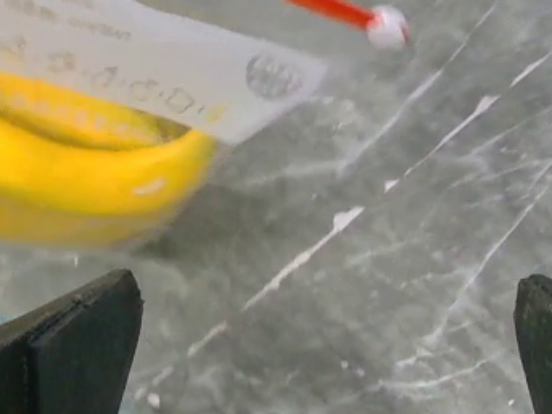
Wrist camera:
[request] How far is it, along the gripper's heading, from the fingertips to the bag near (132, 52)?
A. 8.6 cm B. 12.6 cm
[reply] B
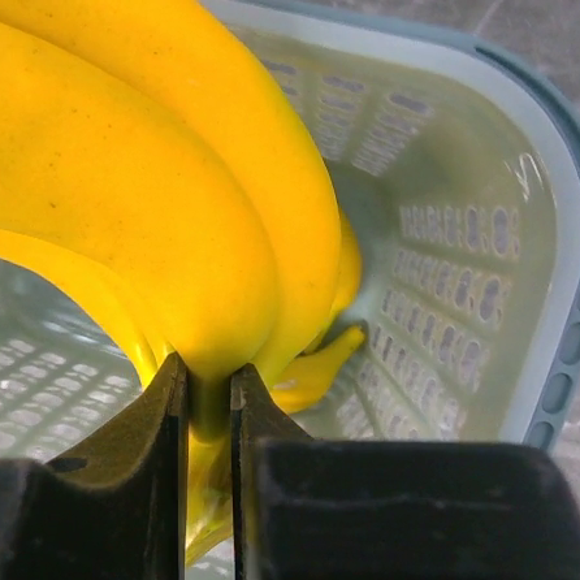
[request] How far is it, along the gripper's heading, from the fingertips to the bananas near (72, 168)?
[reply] 1.1 cm.
